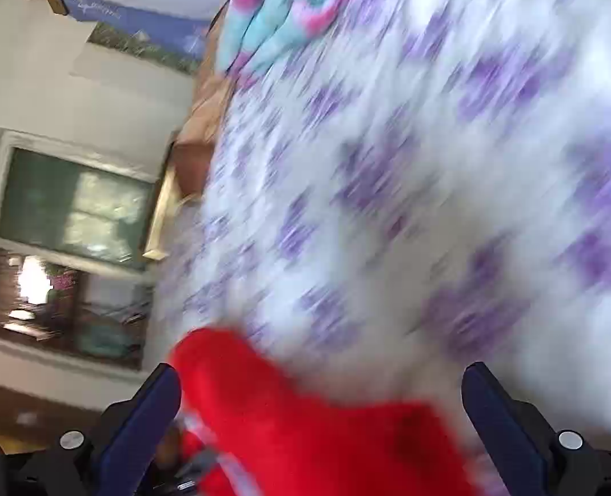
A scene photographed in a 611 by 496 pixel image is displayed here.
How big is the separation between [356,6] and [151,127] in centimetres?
157.7

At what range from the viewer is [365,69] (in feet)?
0.754

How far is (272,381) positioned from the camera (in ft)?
0.660

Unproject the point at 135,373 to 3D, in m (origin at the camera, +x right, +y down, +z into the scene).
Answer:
(-0.960, 0.687, 1.717)

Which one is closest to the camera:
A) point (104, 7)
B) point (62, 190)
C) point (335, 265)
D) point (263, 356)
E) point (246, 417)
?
point (246, 417)

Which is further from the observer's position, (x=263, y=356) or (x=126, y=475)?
(x=263, y=356)

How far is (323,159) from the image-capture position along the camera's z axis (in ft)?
0.792

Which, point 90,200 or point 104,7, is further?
point 90,200

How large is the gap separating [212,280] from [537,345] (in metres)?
0.421

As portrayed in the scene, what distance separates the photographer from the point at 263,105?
1.483 ft

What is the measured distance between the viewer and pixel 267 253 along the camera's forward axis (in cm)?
28.6

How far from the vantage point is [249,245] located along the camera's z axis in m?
0.352

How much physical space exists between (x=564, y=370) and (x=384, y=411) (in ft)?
0.253

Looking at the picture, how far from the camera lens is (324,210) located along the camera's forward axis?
0.234 metres

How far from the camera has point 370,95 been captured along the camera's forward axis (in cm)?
22.2

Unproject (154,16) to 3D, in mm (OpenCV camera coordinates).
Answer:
(-607, -926, 1083)

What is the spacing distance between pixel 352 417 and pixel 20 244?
201.1 centimetres
